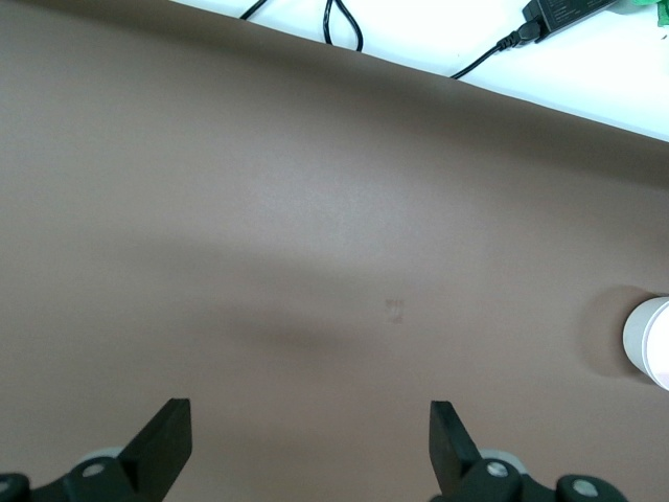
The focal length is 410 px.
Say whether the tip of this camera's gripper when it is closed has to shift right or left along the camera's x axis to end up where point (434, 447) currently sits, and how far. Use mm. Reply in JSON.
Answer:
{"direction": "right", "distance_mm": 45}

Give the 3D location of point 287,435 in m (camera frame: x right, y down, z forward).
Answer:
(-0.060, 0.217, 0.486)

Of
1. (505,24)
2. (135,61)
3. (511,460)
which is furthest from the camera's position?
(511,460)

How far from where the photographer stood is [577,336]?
1.664 ft

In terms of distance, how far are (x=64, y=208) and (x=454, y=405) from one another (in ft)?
1.671

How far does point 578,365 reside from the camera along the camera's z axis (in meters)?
0.511

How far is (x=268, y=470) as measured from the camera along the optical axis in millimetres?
487

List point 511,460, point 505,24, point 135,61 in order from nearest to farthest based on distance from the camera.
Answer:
point 135,61 < point 505,24 < point 511,460

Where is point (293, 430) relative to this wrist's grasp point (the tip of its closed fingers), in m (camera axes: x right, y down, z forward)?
(-0.043, 0.148, 0.322)

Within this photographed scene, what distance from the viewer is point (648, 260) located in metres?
0.506

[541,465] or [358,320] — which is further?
[541,465]

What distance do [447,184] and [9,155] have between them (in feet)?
1.598

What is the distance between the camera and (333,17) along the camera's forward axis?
45.9 cm

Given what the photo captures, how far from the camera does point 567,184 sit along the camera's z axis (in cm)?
49.0

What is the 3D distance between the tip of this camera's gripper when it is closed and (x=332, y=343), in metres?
0.320

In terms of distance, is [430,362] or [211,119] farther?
[430,362]

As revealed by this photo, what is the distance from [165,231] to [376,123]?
269mm

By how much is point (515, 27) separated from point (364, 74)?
0.191 metres

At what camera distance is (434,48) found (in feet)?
1.541

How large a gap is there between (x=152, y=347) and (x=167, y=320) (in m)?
0.037

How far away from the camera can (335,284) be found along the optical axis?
0.476 metres

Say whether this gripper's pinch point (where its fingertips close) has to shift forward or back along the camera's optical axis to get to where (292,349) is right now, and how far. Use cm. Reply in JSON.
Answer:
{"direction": "forward", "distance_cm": 31.4}

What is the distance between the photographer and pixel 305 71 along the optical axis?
1.488 ft

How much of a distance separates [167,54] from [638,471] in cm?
77.2

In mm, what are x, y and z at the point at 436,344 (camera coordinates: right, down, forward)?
(120, 108, 493)

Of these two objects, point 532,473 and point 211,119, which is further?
point 532,473

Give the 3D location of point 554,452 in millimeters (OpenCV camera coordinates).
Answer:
(279, 254, 518)
